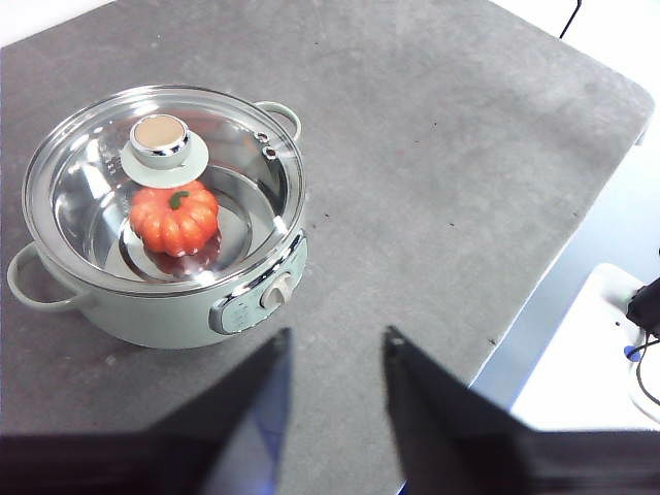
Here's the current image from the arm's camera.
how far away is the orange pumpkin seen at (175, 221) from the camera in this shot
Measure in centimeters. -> 43.6
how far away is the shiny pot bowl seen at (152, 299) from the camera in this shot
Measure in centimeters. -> 37.0
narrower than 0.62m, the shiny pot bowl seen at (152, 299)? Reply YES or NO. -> YES.
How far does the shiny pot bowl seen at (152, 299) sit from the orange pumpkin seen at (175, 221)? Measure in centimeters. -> 9.3
